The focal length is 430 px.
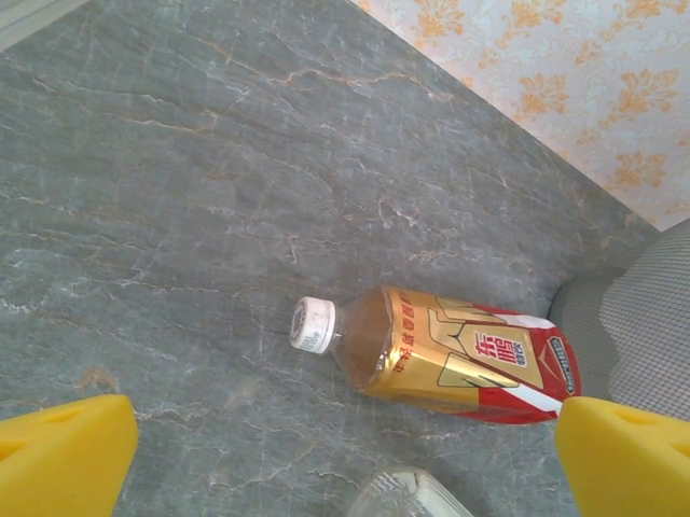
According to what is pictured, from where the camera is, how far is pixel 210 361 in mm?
243

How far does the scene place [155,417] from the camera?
22.1cm

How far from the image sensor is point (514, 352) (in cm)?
25.5

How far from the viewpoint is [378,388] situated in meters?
0.234

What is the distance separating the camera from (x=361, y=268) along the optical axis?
1.024 ft

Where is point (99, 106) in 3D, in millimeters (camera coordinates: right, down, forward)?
(-160, -102, 280)

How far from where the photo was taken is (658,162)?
1.512ft

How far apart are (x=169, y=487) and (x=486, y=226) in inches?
12.47

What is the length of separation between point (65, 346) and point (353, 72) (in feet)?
1.069

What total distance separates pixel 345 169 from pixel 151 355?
0.201 metres

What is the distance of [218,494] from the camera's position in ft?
0.715

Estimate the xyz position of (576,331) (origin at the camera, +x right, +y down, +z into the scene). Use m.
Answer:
(0.180, 0.055, 0.320)

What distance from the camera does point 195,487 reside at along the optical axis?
0.215 metres

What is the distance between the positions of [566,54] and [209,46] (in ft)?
1.123

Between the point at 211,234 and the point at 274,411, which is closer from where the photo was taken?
the point at 274,411

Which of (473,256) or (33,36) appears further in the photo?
(473,256)

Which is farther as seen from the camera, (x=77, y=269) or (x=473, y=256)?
(x=473, y=256)
